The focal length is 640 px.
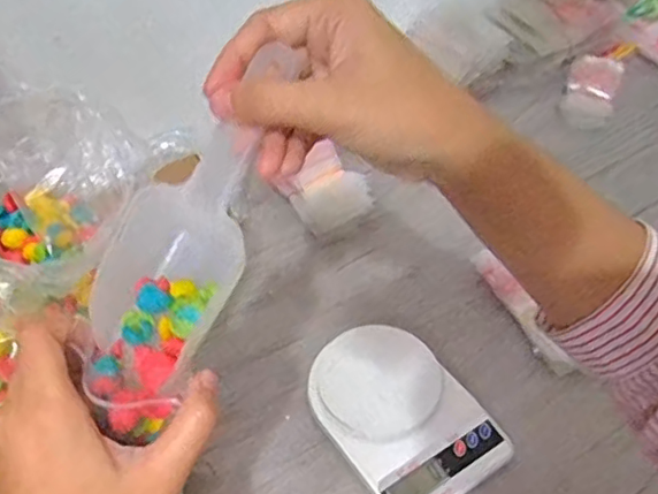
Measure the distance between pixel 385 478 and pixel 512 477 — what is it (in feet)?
0.369

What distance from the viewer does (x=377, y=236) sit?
2.448 ft

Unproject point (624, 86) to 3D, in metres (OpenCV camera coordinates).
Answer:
(0.396, -0.213, 0.905)

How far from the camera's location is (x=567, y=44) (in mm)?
954

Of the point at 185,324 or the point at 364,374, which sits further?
the point at 364,374

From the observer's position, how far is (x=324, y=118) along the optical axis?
0.253 metres

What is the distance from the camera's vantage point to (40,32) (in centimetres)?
62.8

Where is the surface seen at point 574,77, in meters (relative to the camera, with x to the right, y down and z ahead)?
(0.337, -0.231, 0.924)

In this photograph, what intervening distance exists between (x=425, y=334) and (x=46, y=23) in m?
0.482

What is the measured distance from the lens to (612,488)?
1.790ft

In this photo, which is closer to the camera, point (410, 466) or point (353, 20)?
point (353, 20)

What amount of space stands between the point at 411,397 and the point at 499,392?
84 millimetres

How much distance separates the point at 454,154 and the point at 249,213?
1.781 ft

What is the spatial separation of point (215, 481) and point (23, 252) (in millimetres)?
288

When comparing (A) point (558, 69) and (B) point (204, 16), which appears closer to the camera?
(B) point (204, 16)

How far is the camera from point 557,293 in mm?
303

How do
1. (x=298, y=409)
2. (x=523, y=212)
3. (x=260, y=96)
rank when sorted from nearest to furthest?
1. (x=260, y=96)
2. (x=523, y=212)
3. (x=298, y=409)

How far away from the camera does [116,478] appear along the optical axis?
0.241m

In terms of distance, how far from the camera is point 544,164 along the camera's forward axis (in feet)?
0.885

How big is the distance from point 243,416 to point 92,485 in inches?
14.70

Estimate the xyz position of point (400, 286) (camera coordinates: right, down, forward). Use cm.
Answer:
(7.8, 4.4, 70.8)

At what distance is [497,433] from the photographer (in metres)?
0.572

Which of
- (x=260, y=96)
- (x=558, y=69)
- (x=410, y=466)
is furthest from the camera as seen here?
(x=558, y=69)
